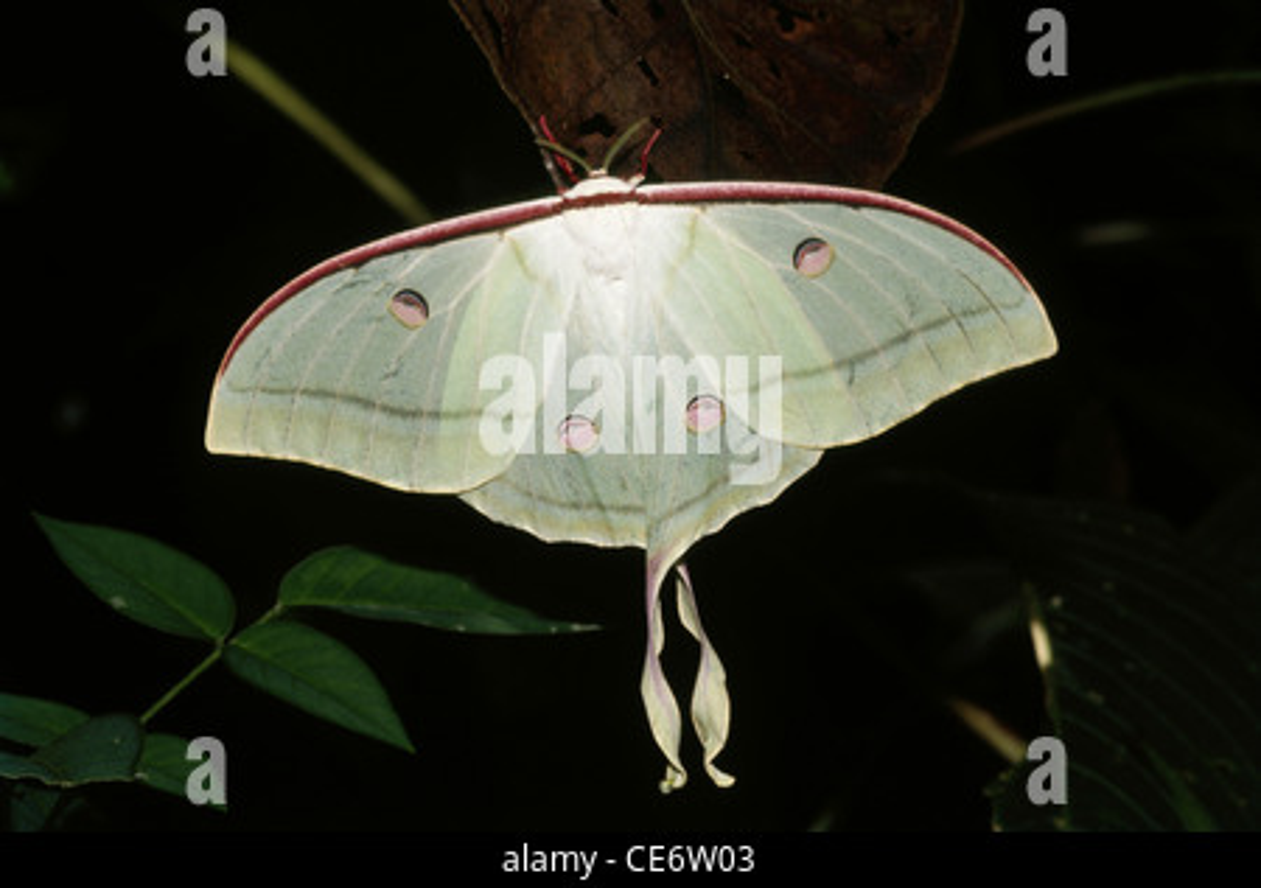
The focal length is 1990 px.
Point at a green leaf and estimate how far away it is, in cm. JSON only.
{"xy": [407, 595], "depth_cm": 26.0}
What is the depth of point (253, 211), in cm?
37.0
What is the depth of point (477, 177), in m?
0.343
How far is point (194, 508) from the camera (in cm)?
35.6
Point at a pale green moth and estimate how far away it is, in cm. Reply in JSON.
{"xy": [629, 365], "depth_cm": 25.2}
